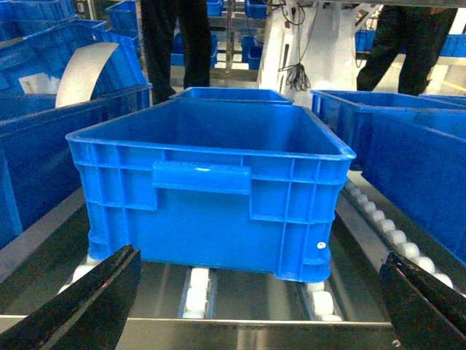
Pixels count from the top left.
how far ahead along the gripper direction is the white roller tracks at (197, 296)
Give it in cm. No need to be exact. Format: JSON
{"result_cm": 14}

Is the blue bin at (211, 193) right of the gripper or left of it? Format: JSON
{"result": "left"}

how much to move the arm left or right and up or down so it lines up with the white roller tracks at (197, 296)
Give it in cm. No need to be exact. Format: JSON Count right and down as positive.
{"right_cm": -5, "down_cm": 21}

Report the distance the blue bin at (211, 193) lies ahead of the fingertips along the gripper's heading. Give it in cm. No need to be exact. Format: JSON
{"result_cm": 19}

